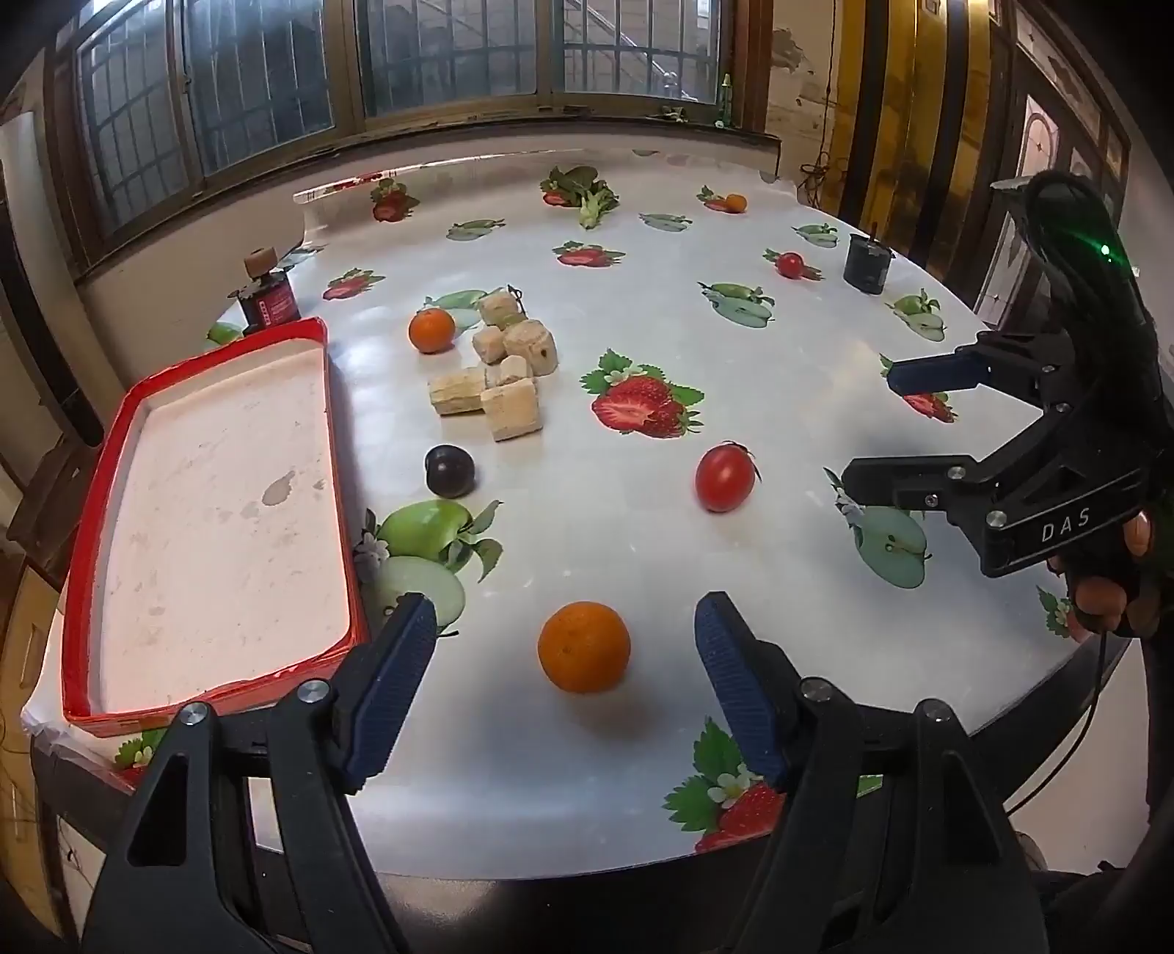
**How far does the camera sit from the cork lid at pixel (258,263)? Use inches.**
~12.6 in

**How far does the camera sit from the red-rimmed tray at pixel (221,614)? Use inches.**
~7.1 in

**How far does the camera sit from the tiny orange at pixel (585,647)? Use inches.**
~6.2 in

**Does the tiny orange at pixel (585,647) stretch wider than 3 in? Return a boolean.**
False

